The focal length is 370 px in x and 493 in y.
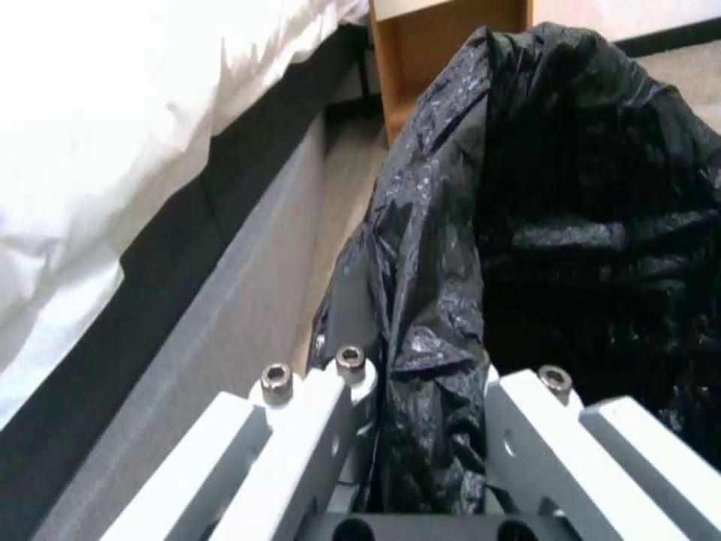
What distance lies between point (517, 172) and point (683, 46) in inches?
52.15

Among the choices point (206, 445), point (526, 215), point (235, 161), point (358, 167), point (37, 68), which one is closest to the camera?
point (206, 445)

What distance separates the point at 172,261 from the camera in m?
0.382

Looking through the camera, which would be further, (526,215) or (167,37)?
(167,37)

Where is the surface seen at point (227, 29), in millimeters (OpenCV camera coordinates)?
(-147, -200, 395)

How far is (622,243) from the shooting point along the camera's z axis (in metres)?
0.168

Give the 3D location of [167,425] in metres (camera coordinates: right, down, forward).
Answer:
(-0.190, 0.110, 0.353)

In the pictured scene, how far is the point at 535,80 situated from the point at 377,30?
90.3 centimetres

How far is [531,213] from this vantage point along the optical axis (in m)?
0.174

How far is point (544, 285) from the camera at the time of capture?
0.606 ft

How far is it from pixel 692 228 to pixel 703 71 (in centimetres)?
113.4

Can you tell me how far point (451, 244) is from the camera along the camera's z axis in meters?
0.111

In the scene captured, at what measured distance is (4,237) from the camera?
8.45 inches

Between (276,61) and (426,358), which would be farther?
(276,61)

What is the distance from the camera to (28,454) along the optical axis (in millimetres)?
254

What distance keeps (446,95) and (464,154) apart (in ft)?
0.069

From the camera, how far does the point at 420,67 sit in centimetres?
121.5

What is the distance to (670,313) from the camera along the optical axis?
0.172 m

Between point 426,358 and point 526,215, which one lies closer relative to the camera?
point 426,358

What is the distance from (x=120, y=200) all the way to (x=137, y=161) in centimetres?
2.9

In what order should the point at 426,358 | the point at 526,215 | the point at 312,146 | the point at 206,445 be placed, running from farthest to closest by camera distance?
1. the point at 312,146
2. the point at 526,215
3. the point at 426,358
4. the point at 206,445

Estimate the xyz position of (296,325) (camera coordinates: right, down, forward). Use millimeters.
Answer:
(-109, 64, 610)

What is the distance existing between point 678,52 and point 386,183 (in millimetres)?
1364
